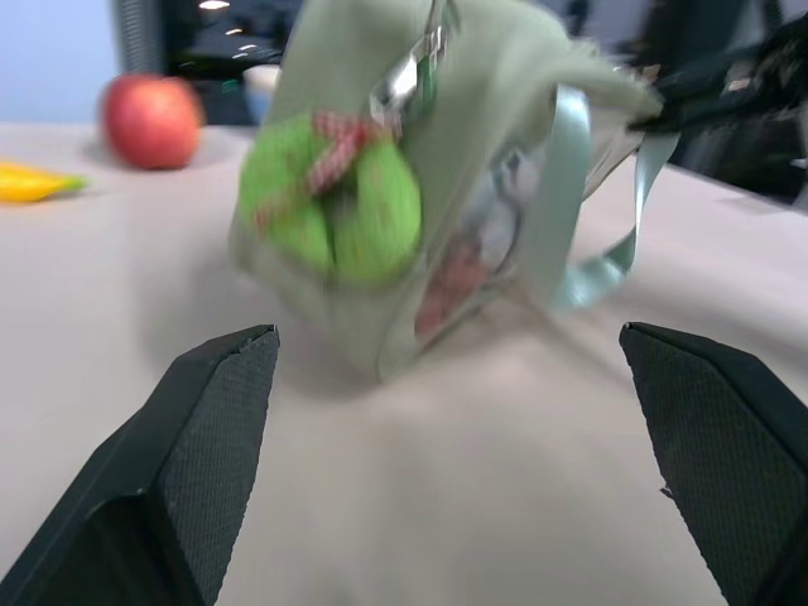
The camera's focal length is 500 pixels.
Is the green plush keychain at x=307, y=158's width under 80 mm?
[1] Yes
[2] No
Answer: [1]
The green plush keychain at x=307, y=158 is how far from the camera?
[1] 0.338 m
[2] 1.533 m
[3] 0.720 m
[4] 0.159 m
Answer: [4]
